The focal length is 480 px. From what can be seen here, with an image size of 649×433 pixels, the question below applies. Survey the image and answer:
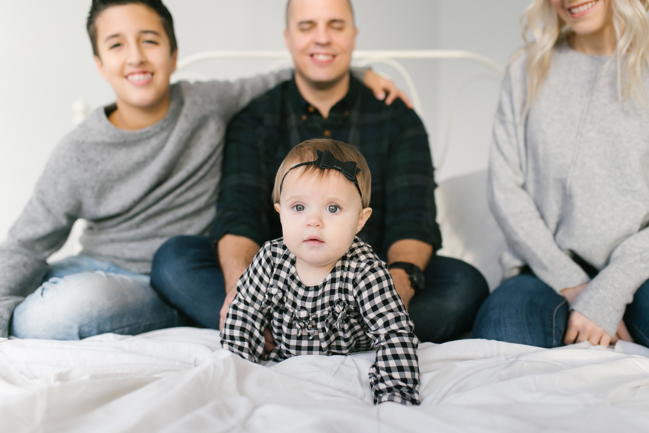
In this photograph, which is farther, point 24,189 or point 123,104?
point 24,189

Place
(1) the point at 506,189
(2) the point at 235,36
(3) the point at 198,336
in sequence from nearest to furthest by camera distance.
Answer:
(3) the point at 198,336 < (1) the point at 506,189 < (2) the point at 235,36

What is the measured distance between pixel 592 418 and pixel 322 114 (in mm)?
1105

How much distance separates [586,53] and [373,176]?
0.68 metres

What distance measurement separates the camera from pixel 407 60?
3.30 metres

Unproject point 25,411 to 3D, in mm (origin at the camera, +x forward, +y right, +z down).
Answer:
(659, -413, 269)

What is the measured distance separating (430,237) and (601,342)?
0.48 meters

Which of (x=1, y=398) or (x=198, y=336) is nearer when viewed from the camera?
(x=1, y=398)

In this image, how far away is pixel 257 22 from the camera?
8.66ft

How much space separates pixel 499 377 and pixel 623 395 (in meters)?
0.20

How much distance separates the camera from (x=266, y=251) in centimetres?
97

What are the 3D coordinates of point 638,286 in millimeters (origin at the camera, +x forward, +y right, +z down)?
(1147, 755, 168)

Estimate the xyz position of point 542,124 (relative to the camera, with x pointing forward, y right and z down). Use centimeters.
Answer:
(132, 60, -25)

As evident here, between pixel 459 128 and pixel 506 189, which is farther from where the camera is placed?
pixel 459 128

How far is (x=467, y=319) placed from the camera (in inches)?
50.4

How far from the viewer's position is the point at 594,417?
0.72 metres

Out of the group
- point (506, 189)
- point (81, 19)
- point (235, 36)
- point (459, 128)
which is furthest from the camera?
point (459, 128)

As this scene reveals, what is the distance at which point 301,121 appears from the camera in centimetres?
153

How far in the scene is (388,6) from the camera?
3227 millimetres

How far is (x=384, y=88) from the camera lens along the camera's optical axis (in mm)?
1601

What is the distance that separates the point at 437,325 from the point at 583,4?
89 centimetres

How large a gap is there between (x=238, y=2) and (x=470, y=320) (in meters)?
2.10

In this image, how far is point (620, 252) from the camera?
1.19 metres
